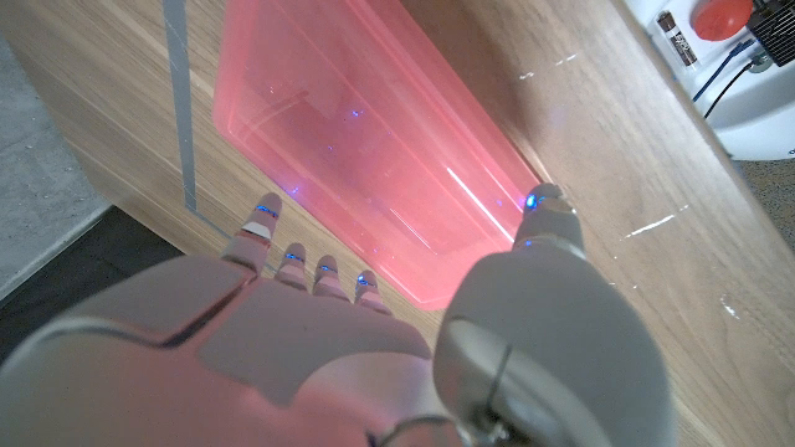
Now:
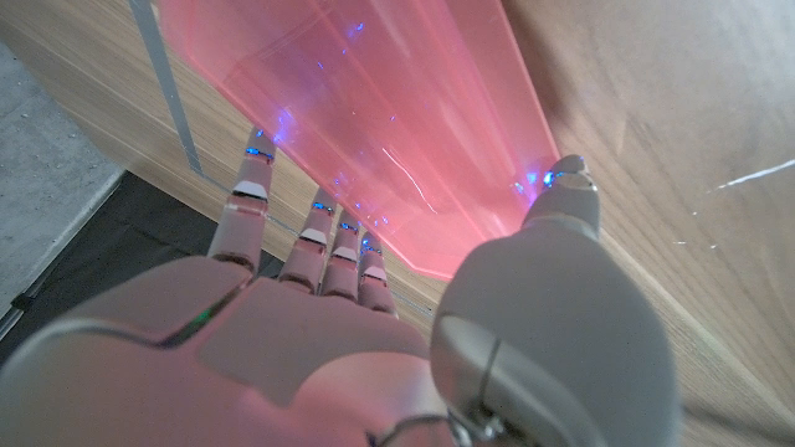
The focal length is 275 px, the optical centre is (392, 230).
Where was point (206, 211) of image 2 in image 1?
[187, 248]
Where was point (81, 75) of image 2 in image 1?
[100, 116]
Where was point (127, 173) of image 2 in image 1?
[113, 208]
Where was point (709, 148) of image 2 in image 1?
[613, 205]
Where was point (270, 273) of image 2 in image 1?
hidden
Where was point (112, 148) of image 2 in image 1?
[106, 183]
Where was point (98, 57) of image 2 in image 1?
[124, 104]
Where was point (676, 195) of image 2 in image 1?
[599, 242]
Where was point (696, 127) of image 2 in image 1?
[601, 189]
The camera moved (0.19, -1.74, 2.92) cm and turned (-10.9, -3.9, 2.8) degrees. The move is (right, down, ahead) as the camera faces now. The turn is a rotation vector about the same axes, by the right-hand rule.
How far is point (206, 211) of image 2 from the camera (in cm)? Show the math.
Same point in image 1: (187, 248)
Lens distortion: small
Without the rotation = (187, 248) rotated by (10.9, 3.9, -2.8) degrees = (214, 205)
Disparity in x = 214 - 206 = 8 px, too small to triangulate
Depth by eye ~ 59.5 cm
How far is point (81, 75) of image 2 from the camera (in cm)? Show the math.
Same point in image 1: (100, 116)
Lens distortion: small, but non-square pixels can throw off triangulation
Depth by eye ~ 32.4 cm
